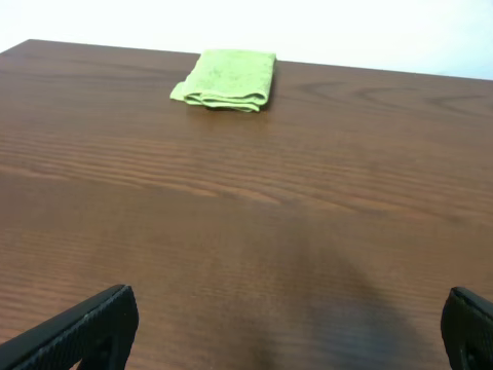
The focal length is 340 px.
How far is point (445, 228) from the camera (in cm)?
31.3
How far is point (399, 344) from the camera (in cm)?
23.2
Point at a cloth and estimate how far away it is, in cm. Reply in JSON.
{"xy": [230, 76], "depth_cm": 46.7}
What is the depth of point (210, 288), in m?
0.258
